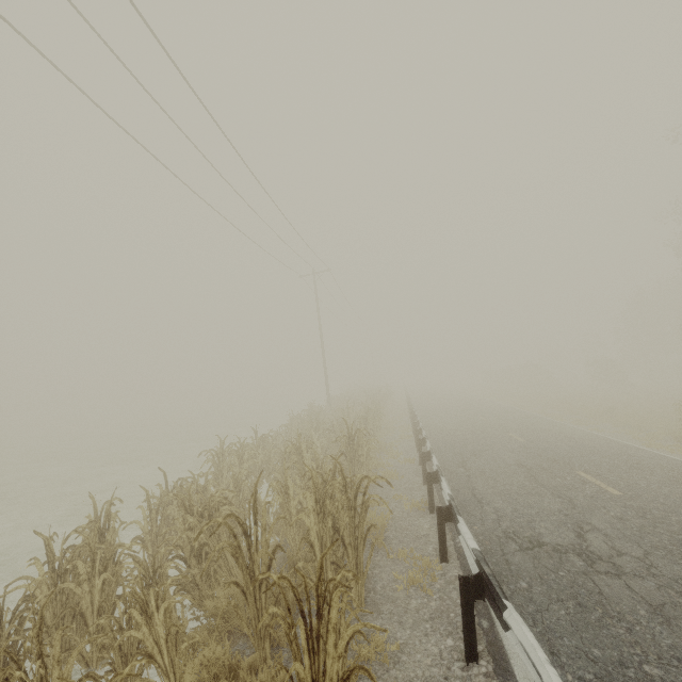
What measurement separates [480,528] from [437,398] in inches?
1185

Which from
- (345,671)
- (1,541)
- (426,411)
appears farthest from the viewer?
(426,411)

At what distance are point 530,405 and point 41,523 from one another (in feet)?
92.8

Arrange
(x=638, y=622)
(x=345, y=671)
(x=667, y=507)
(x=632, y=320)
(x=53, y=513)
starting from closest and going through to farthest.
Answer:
(x=345, y=671)
(x=638, y=622)
(x=667, y=507)
(x=53, y=513)
(x=632, y=320)

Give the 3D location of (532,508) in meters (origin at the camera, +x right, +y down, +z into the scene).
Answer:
(4.04, 3.54, 7.20)

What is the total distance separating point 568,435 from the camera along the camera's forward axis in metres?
14.3

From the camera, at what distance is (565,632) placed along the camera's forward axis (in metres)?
3.91

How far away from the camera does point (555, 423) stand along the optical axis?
1745cm

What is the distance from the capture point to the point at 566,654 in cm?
362

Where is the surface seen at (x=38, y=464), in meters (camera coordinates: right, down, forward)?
(-16.49, 6.72, 18.61)

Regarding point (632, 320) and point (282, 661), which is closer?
point (282, 661)

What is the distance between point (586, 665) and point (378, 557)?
3.23 meters

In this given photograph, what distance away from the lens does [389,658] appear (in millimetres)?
3938

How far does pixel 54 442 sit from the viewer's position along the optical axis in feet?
83.9

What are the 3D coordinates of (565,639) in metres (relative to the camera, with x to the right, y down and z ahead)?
(2.51, 3.34, 3.81)

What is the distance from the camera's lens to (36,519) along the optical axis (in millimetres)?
10414

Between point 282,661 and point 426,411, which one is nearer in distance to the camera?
point 282,661

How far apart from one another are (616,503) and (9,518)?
1668cm

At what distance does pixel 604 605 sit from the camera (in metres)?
4.26

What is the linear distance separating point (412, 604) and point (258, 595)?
7.55ft

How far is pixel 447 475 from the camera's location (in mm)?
9961

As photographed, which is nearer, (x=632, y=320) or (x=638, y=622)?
(x=638, y=622)
